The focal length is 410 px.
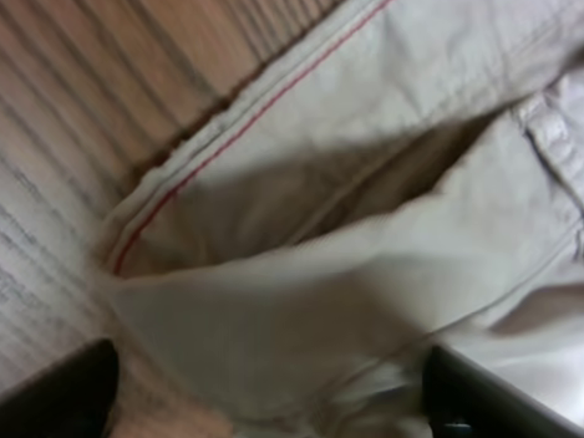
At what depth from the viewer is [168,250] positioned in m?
0.104

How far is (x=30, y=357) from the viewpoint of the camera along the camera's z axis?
0.106 m

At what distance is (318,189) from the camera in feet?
0.349

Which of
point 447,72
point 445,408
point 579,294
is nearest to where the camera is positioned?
point 445,408

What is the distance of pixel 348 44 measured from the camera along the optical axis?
0.100 m

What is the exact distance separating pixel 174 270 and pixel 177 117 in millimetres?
39

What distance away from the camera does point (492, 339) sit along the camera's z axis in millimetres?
120

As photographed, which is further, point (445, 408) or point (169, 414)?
point (169, 414)

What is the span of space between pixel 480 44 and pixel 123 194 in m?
0.098

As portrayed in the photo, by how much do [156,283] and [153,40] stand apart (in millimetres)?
58

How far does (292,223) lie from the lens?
4.21 inches

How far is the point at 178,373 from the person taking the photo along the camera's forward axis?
0.111 meters

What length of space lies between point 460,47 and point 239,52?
0.056 meters

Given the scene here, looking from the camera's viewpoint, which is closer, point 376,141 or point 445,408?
point 445,408

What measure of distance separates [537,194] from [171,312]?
0.106 metres

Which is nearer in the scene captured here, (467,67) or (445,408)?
(445,408)

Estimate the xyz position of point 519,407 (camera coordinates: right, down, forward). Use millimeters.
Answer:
(36, 30, 66)

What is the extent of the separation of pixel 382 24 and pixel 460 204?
0.166ft

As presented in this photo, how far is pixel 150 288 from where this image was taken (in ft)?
0.333

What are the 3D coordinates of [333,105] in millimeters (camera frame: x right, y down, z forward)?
(10, -29, 102)

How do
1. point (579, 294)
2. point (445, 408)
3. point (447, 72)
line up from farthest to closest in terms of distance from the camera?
point (579, 294) > point (447, 72) > point (445, 408)

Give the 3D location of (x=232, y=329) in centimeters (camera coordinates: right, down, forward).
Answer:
(-1.6, 2.9, 10.5)

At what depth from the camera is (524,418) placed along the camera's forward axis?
6.2 centimetres
